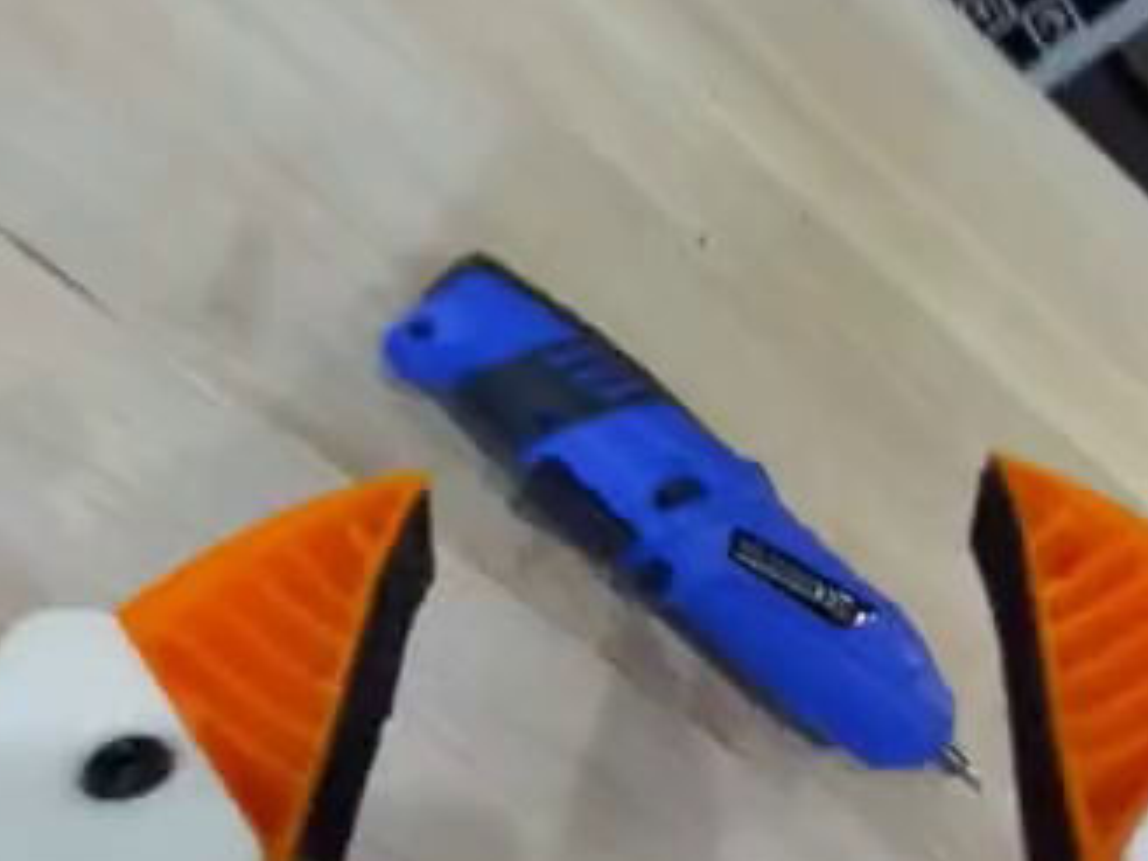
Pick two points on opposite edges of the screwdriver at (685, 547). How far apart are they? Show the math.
Real span ≈ 5.3 cm
Edge pixels: (640, 601), (758, 462)
Span in pixels = √((758 - 640)² + (601 - 462)²) = 182 px
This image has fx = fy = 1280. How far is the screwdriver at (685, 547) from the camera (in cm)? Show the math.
Distance = focal length · real span / span in pixels = 1280 · 5.3 / 182 = 37.3 cm
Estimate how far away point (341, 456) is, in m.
0.35
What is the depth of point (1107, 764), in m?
0.13
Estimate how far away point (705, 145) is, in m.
0.44
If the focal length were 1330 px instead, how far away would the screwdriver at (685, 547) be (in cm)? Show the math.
Distance = focal length · real span / span in pixels = 1330 · 5.3 / 182 = 38.7 cm
